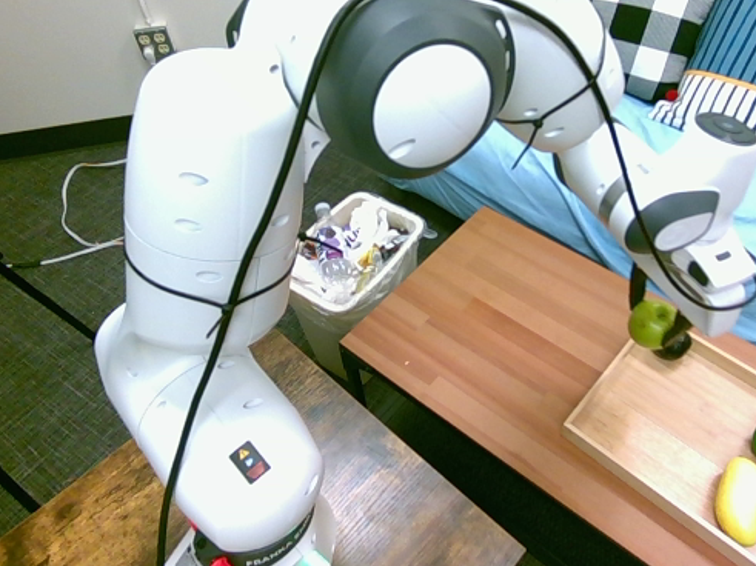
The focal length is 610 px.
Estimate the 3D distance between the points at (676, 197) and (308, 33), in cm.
42.0
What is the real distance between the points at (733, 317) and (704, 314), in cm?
3.2
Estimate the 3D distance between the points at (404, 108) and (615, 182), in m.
0.390
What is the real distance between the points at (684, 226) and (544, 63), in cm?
30.5
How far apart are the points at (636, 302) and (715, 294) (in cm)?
18.7
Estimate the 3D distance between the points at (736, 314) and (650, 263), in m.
0.127
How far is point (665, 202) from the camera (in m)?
0.616
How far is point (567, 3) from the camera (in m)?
0.408
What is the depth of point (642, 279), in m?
0.858
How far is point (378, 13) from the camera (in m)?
0.322
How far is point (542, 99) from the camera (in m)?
0.441
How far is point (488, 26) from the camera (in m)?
0.345
